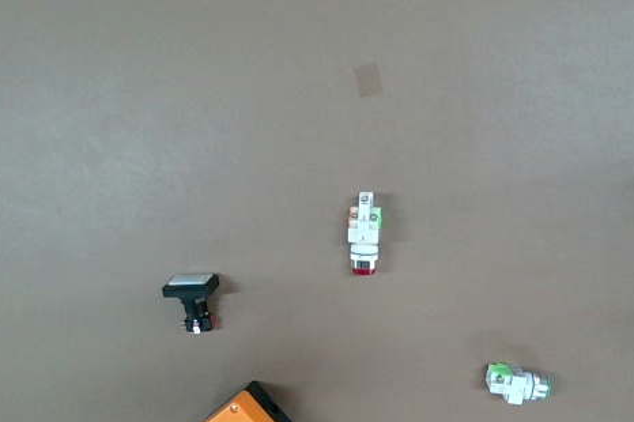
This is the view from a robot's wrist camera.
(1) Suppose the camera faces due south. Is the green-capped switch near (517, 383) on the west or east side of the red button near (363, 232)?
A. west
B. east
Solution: A. west
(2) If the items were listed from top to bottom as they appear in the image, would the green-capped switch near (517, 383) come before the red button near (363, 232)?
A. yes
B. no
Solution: B. no
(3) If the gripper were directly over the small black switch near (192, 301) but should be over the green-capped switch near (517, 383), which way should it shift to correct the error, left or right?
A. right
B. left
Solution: A. right
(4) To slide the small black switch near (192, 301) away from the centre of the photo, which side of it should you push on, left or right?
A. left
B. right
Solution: B. right
